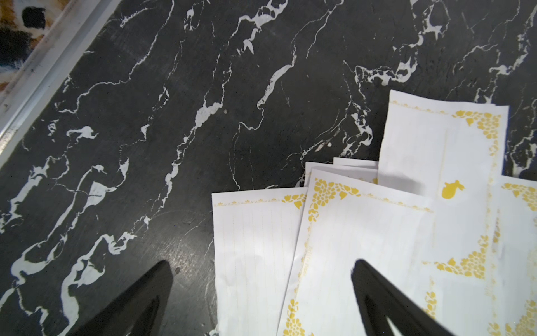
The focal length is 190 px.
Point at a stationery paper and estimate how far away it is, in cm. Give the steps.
Location: (256, 217)
Edges: (214, 263), (292, 261)
Size in pixels = √((292 - 214)² + (263 - 261)²) = 78 px
Real size ≈ 6.6 cm
Depth = focal length · real size / size in pixels = 190 · 6.6 / 78 = 16.1 cm
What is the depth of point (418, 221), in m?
0.160
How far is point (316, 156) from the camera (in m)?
0.170
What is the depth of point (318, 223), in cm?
15.9
